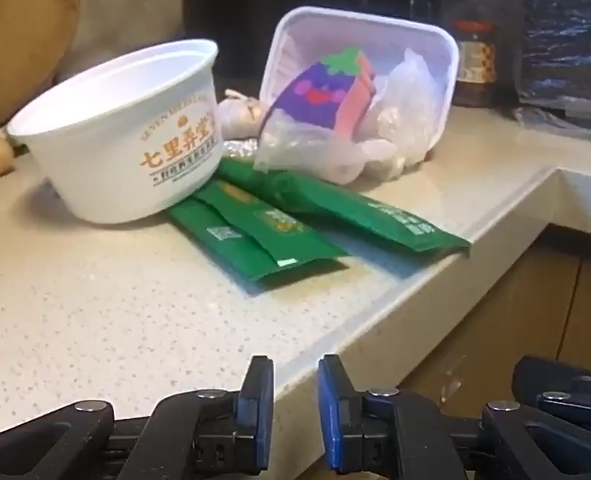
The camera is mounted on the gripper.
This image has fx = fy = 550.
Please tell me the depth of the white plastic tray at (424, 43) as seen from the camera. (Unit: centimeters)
It's about 44.5 centimeters away.
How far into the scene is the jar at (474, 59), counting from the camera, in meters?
Approximately 0.653 meters.
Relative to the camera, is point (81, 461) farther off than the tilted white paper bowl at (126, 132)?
Nope.
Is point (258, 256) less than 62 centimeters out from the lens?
Yep.
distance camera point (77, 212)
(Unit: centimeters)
It's about 32.9 centimeters away.
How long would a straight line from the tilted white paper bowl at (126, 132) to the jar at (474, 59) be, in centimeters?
They're about 52.0 centimeters apart.
